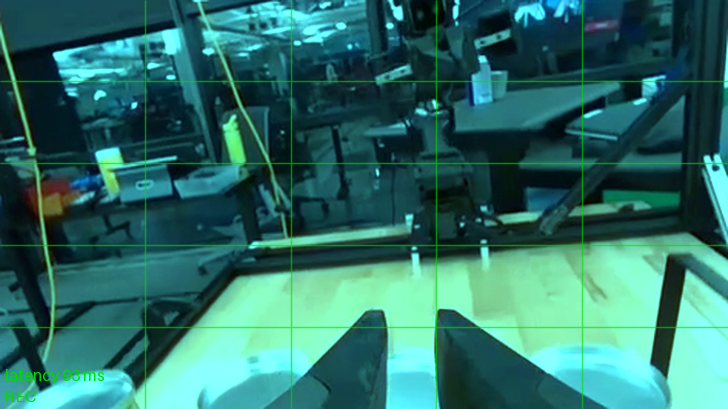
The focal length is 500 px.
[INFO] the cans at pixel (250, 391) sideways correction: left 7.5 centimeters
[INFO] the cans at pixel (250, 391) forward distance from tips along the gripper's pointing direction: 14.2 centimeters
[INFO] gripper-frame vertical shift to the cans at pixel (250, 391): down 12.2 centimeters
